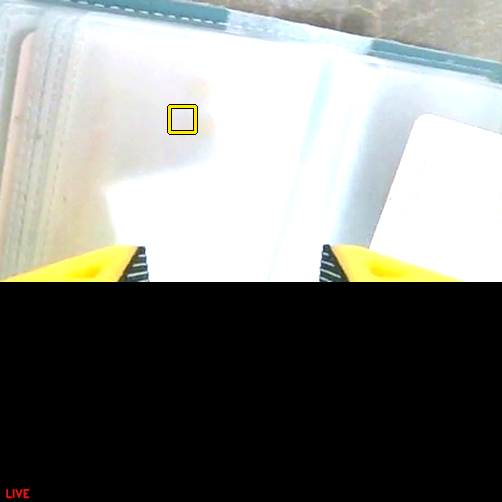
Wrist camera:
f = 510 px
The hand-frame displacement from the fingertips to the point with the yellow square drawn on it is 0.010 meters to the left, 0.021 meters up and 0.019 meters forward.
